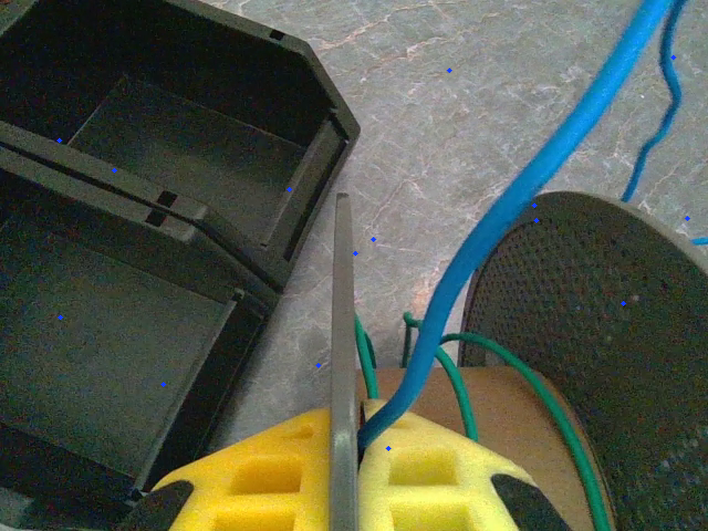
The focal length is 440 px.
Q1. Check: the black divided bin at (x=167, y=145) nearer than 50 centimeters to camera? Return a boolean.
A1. True

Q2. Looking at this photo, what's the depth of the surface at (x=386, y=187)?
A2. 29.9 centimeters

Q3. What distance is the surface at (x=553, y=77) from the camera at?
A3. 36.0 centimeters

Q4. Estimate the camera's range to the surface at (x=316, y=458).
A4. 6.9 centimeters

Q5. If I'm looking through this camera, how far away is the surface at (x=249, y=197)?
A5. 28.1 centimeters

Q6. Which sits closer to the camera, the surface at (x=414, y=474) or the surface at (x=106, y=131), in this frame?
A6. The surface at (x=414, y=474)

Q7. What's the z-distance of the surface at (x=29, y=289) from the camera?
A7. 24.1 centimeters

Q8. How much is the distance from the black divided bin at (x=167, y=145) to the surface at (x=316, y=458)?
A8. 27.0 centimeters

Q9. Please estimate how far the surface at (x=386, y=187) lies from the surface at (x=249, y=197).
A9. 9.2 centimeters

